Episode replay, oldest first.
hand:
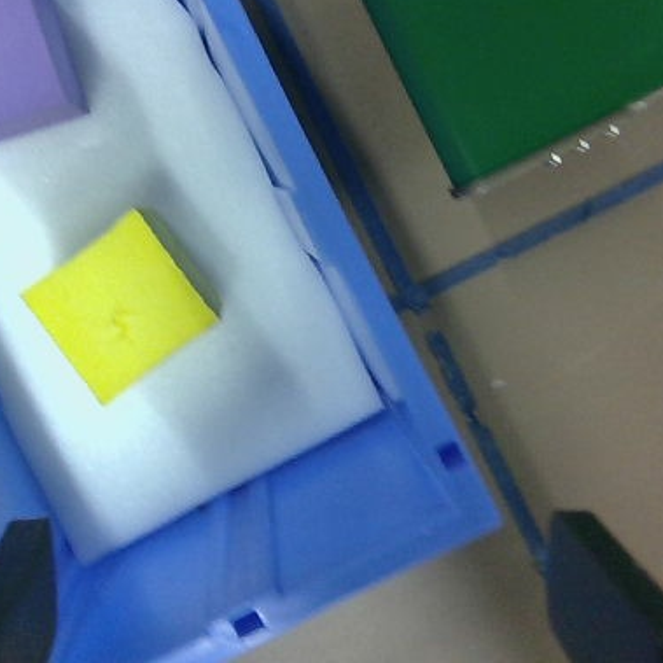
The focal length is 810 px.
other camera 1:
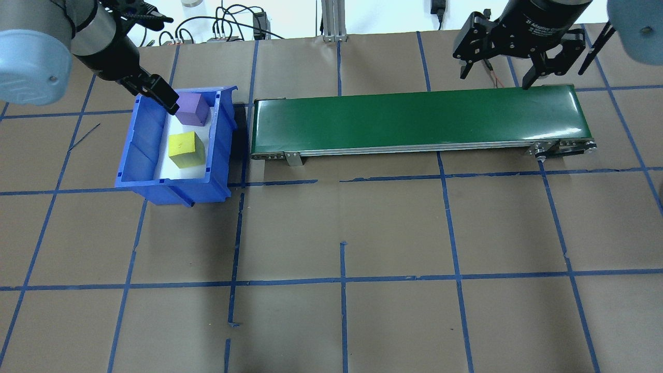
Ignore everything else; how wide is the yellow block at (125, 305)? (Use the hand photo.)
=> 6.3 centimeters
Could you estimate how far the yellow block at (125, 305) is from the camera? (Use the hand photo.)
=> 35.2 centimeters
